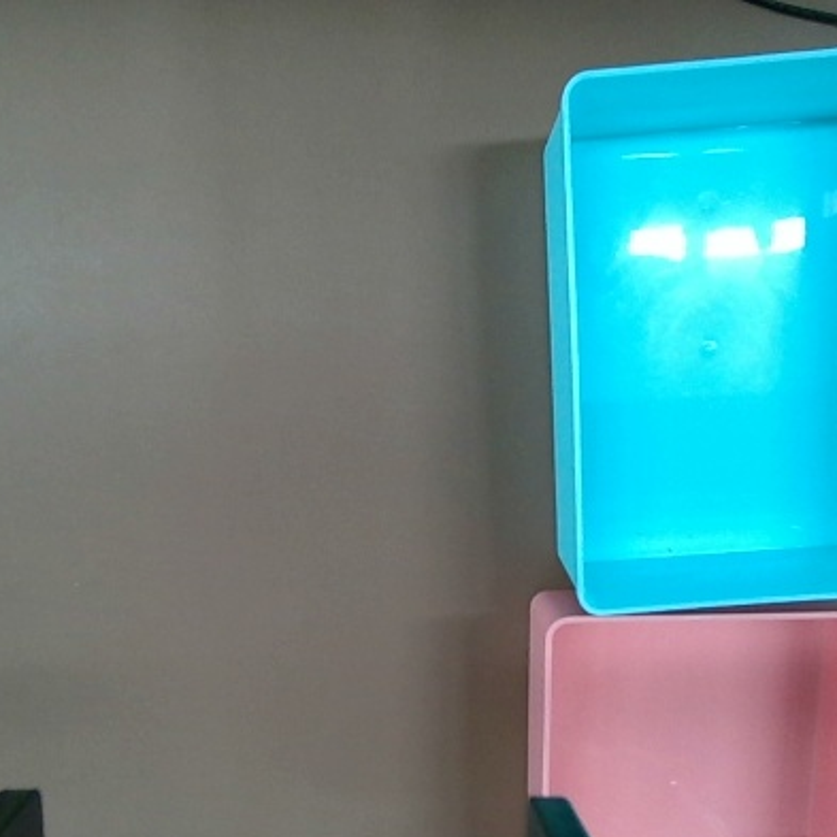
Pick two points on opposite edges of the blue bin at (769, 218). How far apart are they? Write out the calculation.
Actual size: about 32.1 cm
Edges: (767, 55), (788, 600)
Apparent size = sqrt((788 - 767)^2 + (600 - 55)^2) = 545 px
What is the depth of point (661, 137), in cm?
56.0
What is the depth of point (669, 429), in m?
0.594
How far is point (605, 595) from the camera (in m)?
0.540
